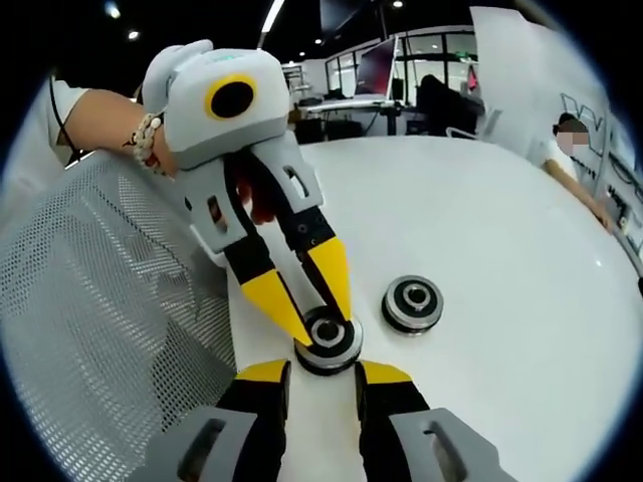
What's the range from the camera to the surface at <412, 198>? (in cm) 26.7
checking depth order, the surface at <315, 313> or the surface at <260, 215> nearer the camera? surface at <315, 313>
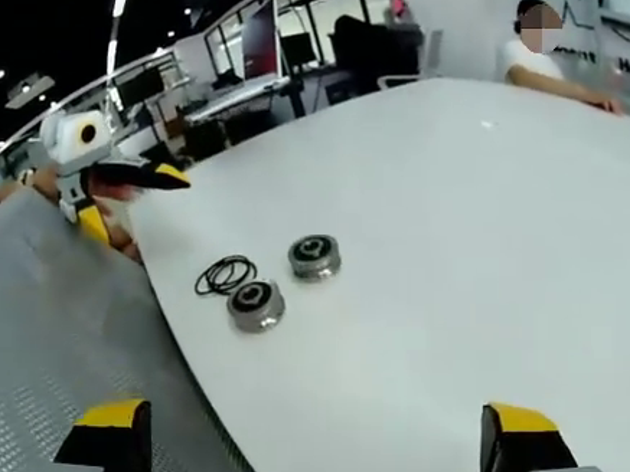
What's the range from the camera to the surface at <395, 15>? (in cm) 188.3
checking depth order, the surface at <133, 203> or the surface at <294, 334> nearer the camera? surface at <294, 334>
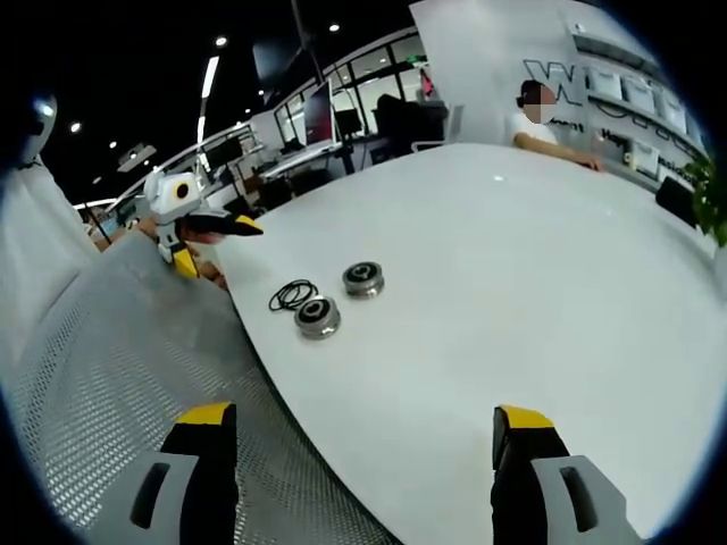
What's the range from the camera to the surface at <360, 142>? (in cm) 187.4
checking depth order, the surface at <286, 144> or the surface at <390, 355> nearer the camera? surface at <390, 355>
